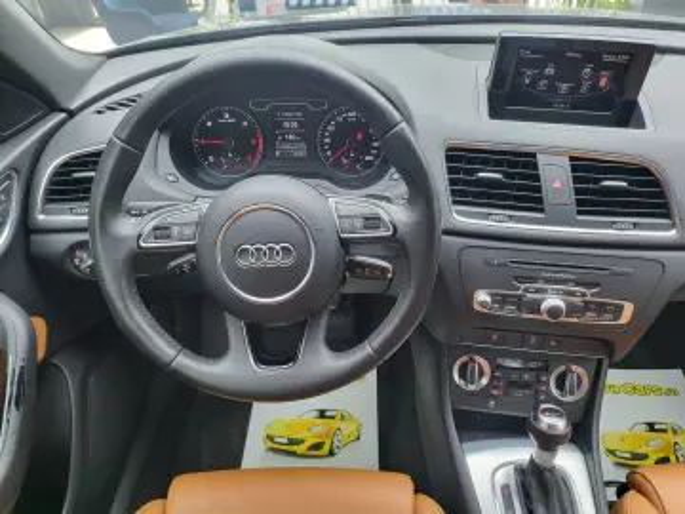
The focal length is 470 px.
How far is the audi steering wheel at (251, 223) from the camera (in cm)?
53.0
